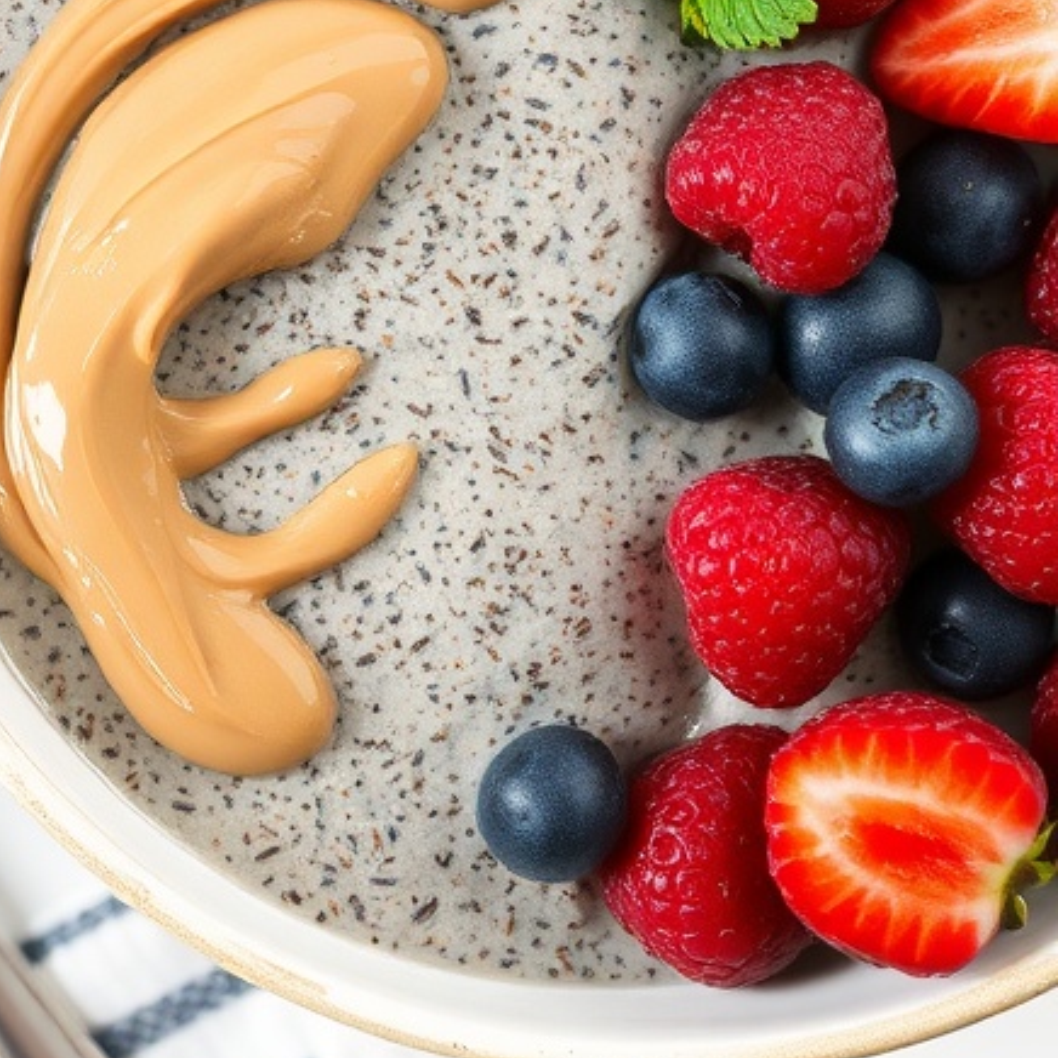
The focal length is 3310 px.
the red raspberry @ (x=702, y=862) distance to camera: 299 mm
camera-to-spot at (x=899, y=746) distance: 292 mm
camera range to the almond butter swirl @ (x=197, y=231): 298 mm
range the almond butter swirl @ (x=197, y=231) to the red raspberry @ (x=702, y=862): 73 mm
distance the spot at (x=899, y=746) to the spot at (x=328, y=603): 54 mm
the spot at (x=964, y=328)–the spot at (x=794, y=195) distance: 38 mm
